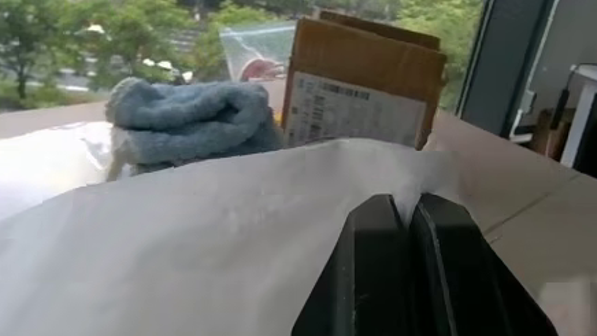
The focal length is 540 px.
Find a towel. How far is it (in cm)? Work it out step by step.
Pixel: (167, 125)
Opposite edges: (114, 129), (267, 103)
Size in pixels = sqrt((267 - 114)^2 + (129 - 103)^2) = 155 px
Actual size: about 11.4 cm
Distance = focal length * actual size / size in pixels = 540 * 11.4 / 155 = 39.7 cm
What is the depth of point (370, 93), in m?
0.396
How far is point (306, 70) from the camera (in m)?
0.388
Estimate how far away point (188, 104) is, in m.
0.392
